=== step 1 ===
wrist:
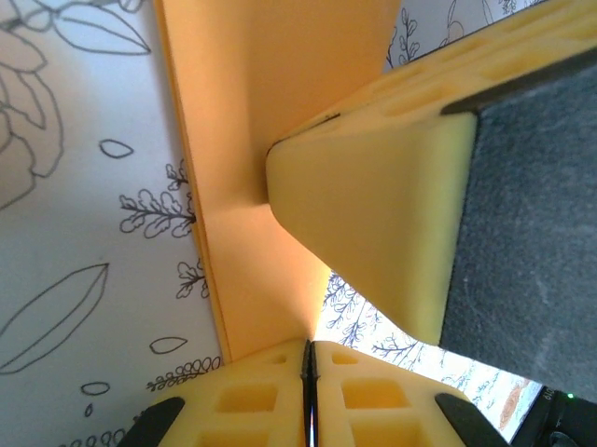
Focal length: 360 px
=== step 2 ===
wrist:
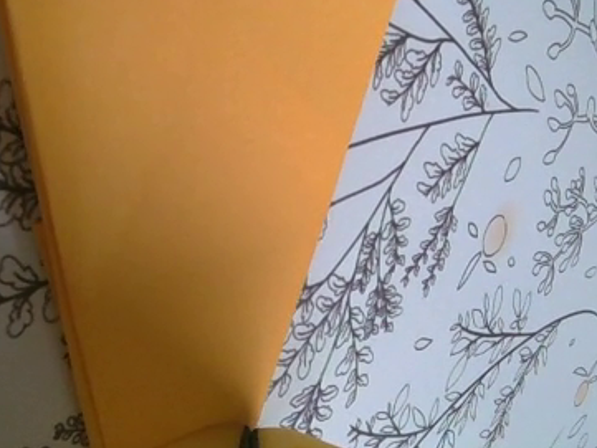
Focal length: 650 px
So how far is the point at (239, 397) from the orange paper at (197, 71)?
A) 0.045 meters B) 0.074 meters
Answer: A) 0.045 meters
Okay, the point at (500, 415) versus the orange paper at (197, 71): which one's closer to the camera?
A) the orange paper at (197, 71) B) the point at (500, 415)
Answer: A) the orange paper at (197, 71)
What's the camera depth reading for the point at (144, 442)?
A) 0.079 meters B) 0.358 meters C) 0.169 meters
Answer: A) 0.079 meters
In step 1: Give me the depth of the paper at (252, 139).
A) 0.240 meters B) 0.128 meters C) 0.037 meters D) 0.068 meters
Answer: D) 0.068 meters
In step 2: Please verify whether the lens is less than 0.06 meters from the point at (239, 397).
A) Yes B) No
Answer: B) No
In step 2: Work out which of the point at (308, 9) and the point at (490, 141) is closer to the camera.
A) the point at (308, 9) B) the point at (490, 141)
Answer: A) the point at (308, 9)
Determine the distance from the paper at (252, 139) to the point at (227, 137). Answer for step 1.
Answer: 0.006 meters
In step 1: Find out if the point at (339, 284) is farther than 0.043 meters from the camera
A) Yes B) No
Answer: A) Yes
